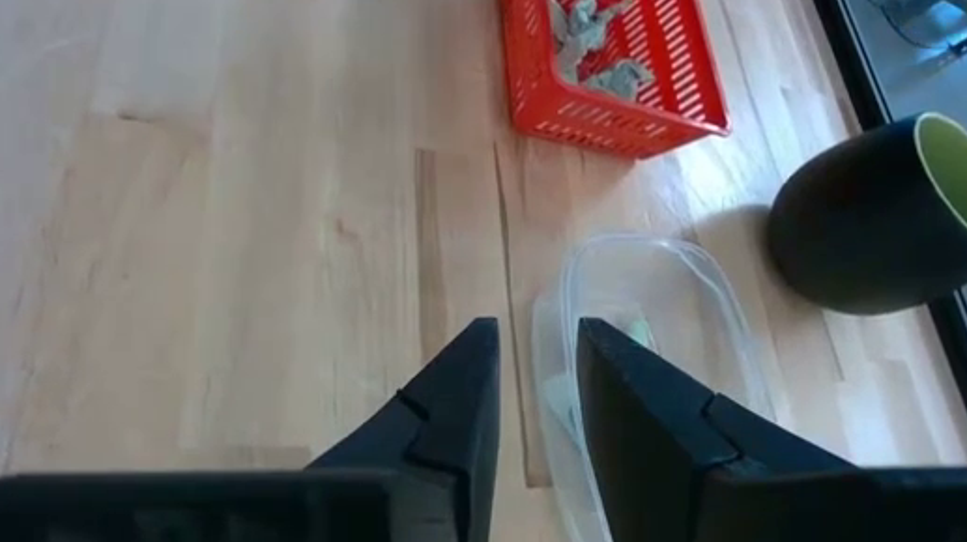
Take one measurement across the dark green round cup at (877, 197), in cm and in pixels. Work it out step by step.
Physical span ≈ 9.5 cm
Endpoints: (849, 141), (929, 300)
Span in the image = sqrt((929 - 849)^2 + (300 - 141)^2) = 178 px
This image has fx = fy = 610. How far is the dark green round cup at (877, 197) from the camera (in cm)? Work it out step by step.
Depth = focal length * physical span / span in the image = 610 * 9.5 / 178 = 32.6 cm
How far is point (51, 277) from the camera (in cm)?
20.0
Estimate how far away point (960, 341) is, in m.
0.435
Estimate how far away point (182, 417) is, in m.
0.202
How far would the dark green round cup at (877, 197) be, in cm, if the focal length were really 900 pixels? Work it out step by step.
Depth = focal length * physical span / span in the image = 900 * 9.5 / 178 = 48.0 cm
